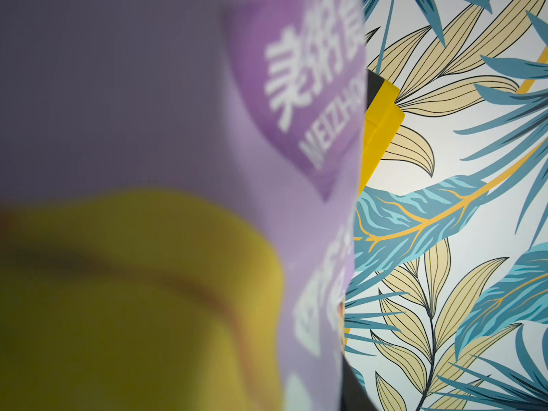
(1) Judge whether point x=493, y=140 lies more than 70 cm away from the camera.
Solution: no
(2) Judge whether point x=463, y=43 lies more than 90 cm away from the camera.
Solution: no
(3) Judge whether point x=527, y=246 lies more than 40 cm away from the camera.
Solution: yes
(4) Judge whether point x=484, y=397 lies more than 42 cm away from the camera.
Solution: yes
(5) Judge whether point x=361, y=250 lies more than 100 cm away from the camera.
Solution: no
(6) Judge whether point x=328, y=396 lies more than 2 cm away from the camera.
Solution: yes
